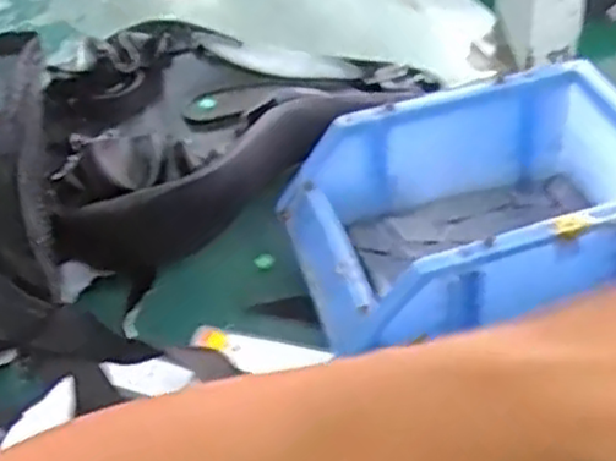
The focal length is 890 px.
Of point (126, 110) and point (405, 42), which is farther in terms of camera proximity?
point (405, 42)

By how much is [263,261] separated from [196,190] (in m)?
0.065

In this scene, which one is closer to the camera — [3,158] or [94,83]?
[3,158]

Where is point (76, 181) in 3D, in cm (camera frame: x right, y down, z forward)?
(-12.3, -2.6, 47.0)

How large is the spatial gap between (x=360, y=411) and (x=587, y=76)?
356 millimetres

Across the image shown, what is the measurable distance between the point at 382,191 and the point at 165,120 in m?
0.147

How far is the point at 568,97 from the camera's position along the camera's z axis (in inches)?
19.35

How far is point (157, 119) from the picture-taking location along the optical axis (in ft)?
1.808

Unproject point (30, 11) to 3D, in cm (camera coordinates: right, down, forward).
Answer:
(-24.9, -19.6, 77.9)

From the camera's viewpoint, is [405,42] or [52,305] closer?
[52,305]

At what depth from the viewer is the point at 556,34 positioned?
584 mm

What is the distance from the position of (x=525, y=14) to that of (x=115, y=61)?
10.48 inches

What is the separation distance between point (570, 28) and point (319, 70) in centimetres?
16.8

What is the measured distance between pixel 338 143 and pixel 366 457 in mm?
305

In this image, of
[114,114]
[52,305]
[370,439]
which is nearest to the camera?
[370,439]

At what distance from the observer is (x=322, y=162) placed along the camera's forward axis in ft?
1.558

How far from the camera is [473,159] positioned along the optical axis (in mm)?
506

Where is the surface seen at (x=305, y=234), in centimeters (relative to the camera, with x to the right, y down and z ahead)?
(-0.1, 0.2, 47.1)

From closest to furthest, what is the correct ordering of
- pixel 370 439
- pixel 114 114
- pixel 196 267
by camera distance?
pixel 370 439, pixel 196 267, pixel 114 114

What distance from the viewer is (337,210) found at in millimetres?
499

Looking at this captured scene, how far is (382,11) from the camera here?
0.795m

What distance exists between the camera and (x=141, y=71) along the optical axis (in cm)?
55.4

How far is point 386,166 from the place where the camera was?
1.610 ft
